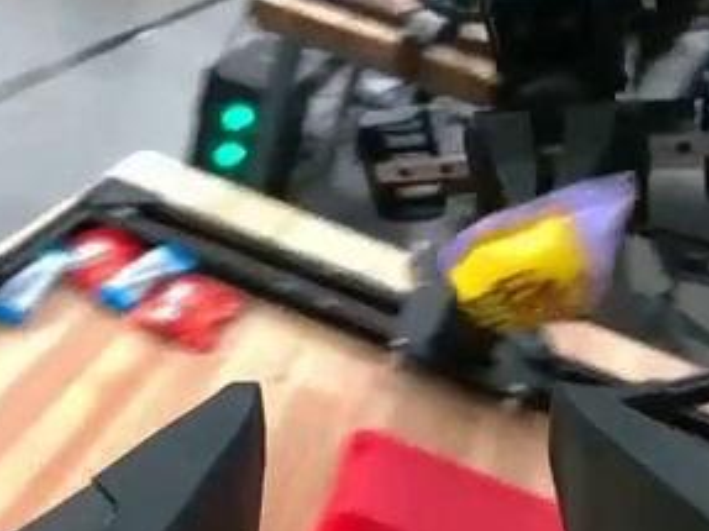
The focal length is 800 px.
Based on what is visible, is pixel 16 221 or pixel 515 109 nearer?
pixel 515 109

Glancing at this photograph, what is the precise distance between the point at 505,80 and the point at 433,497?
27.1 centimetres

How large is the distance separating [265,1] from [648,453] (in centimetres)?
169.3

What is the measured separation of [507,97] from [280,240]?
47.5cm

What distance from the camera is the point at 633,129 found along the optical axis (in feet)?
1.03

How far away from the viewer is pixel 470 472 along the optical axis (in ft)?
1.69

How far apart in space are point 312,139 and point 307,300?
1.93m

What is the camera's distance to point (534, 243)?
0.869 ft

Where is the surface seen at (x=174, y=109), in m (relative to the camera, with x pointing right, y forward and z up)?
(-0.711, 3.161, 0.612)

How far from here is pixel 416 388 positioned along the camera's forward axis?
0.68m

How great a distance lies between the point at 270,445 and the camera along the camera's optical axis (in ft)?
1.90

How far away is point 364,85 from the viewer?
9.256ft

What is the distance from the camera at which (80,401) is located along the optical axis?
1.839 feet

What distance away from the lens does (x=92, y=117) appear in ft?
9.53

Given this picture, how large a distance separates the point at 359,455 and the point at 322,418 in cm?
11.4

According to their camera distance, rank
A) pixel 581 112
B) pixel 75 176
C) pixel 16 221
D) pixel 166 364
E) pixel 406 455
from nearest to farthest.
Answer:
pixel 581 112, pixel 406 455, pixel 166 364, pixel 16 221, pixel 75 176

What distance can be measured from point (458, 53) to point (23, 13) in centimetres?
262.7

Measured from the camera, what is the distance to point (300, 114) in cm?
212.5

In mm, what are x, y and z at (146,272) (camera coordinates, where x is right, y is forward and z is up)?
(-179, 689, -7)

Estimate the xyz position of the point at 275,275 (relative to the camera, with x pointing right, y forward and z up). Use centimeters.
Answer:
(-7.3, 74.2, -0.9)

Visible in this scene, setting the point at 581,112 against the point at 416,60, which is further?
the point at 416,60

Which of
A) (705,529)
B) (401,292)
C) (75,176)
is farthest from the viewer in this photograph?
(75,176)

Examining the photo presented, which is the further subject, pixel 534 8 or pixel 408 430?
pixel 408 430
